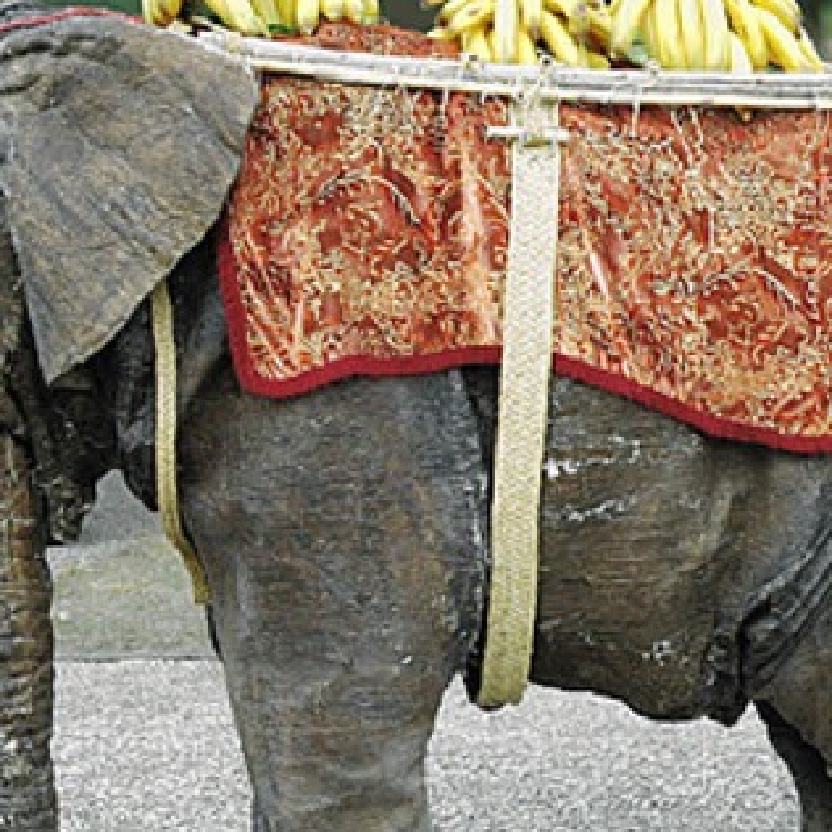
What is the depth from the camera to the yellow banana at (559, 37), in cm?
333.6
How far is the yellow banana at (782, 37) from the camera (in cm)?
347.5
